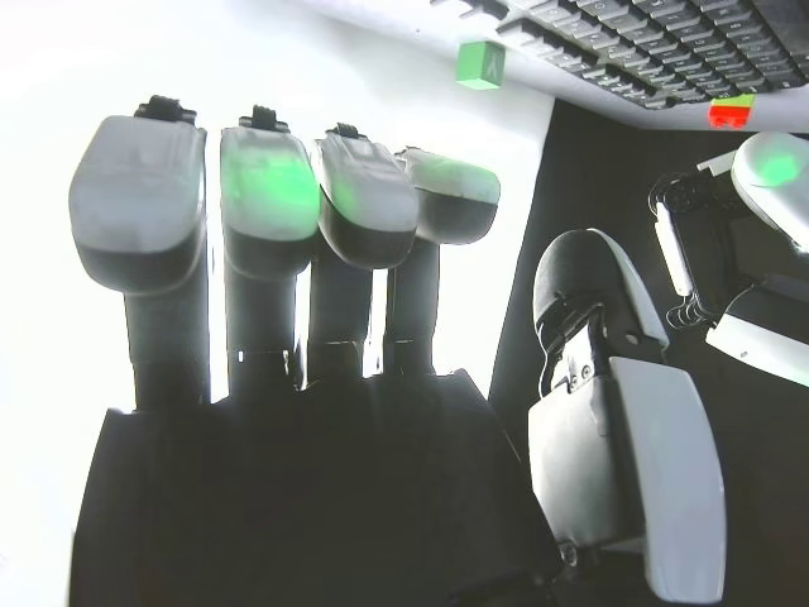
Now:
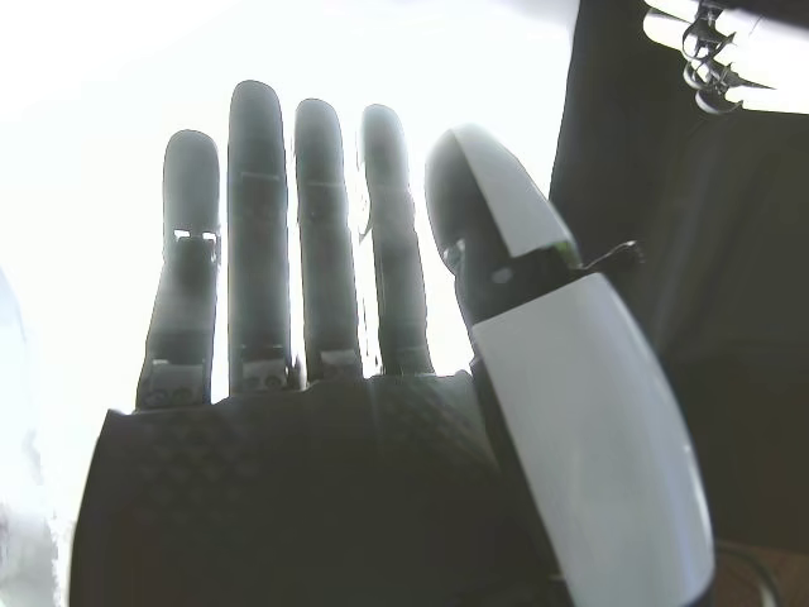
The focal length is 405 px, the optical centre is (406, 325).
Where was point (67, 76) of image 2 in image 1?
[79, 140]
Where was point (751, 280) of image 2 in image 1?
[696, 371]
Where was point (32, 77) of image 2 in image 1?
[47, 137]
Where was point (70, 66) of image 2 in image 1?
[83, 131]
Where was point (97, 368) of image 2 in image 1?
[60, 403]
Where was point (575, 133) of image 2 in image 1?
[541, 225]
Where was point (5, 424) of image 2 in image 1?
out of view
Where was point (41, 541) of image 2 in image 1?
out of view
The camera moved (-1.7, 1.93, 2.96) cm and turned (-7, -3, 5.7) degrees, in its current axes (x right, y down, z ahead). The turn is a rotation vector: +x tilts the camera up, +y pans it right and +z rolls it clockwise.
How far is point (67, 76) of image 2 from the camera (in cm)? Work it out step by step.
In image 1: (79, 140)
Lens distortion: too large to triangulate
Estimated depth ≈ 26.5 cm
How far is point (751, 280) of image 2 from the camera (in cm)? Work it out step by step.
In image 1: (696, 371)
Lens distortion: too large to triangulate
Estimated depth ≈ 59.8 cm
